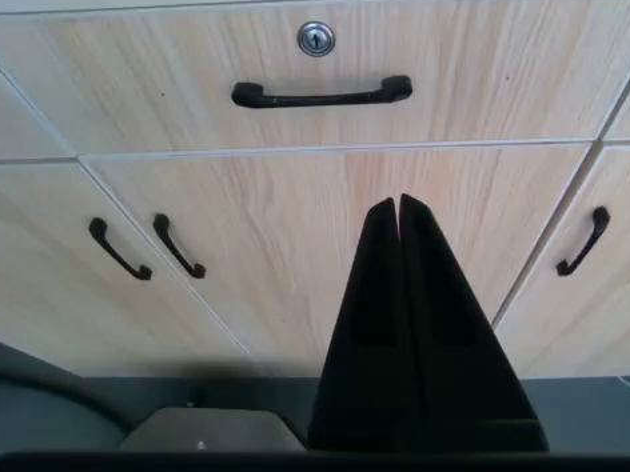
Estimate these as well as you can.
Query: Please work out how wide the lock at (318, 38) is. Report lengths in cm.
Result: approximately 2.5 centimeters
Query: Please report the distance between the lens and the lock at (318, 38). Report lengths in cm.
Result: approximately 29.4 centimeters
